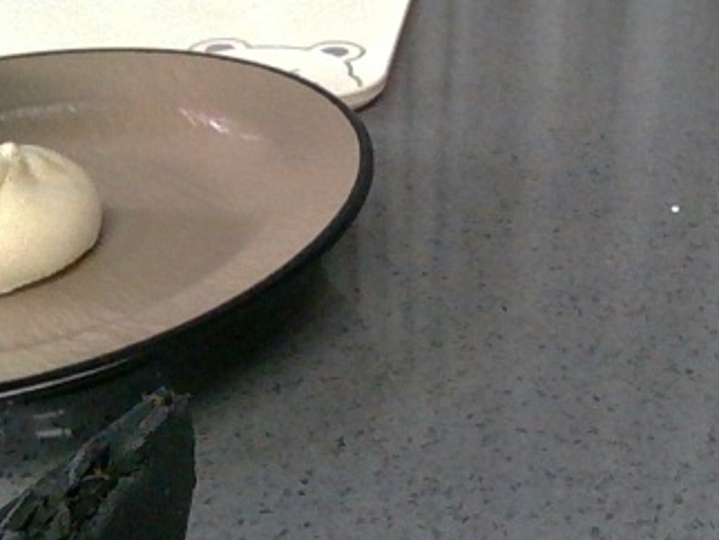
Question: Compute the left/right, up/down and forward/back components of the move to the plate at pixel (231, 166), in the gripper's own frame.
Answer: left by 0.095 m, then down by 0.081 m, then forward by 0.225 m

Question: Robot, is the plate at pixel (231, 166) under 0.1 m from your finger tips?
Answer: no

